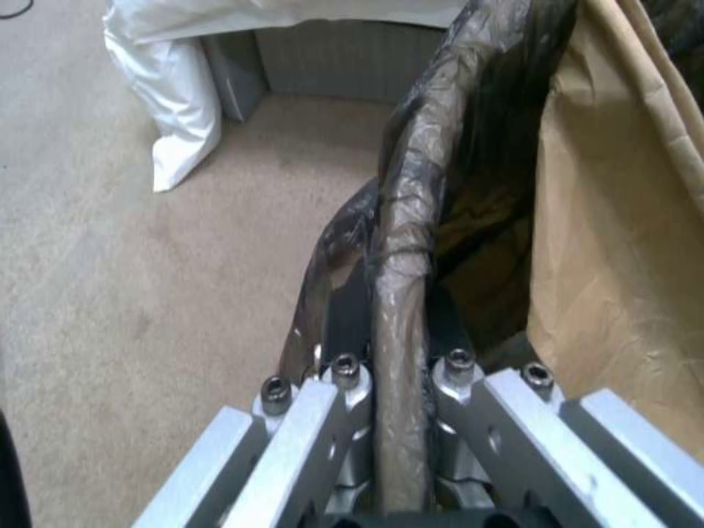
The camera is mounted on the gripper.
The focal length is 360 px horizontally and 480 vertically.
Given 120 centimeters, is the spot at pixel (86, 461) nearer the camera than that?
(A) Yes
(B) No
(A)

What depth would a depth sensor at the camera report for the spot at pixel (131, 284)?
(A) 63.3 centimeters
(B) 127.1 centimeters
(A)

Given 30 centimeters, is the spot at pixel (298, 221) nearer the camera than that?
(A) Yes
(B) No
(B)

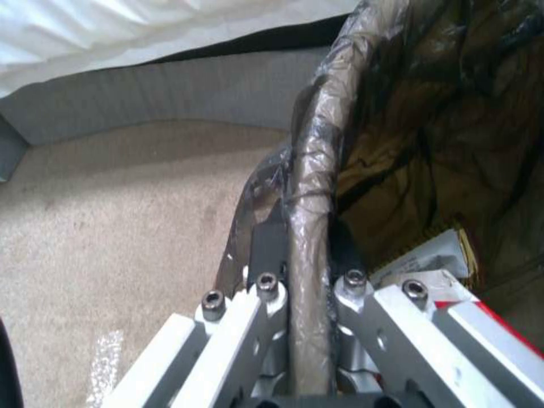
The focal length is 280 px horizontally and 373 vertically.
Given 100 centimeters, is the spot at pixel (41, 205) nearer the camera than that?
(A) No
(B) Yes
(B)

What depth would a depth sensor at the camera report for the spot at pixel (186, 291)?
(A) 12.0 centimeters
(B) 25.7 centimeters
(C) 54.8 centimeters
(C)

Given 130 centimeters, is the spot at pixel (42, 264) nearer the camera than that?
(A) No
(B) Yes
(B)

